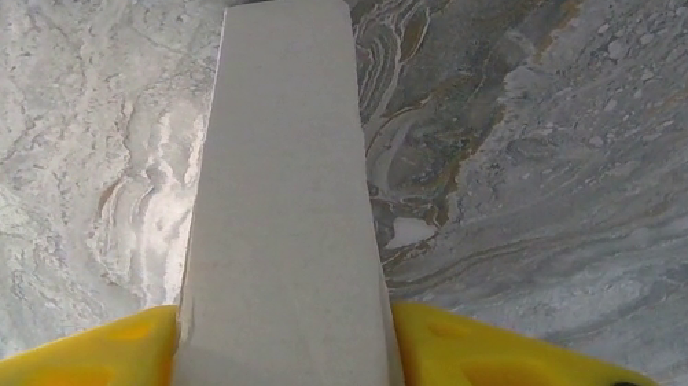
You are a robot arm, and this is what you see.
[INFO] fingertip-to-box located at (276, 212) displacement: left: 0.1cm, up: 1.9cm, forward: 0.8cm
